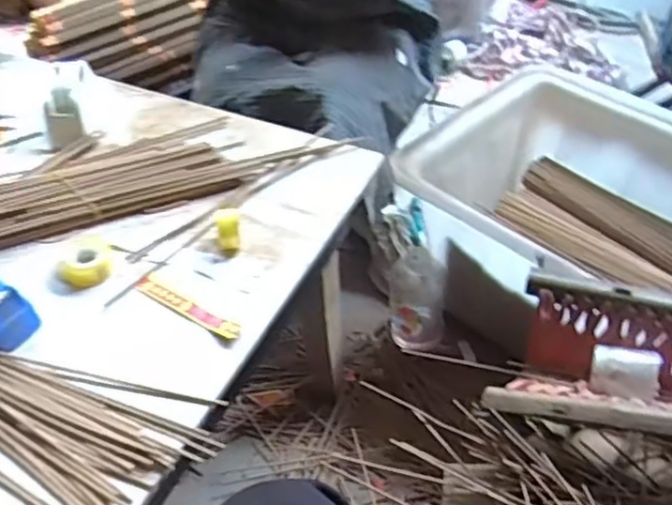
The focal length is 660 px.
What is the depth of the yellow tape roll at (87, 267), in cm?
65.8
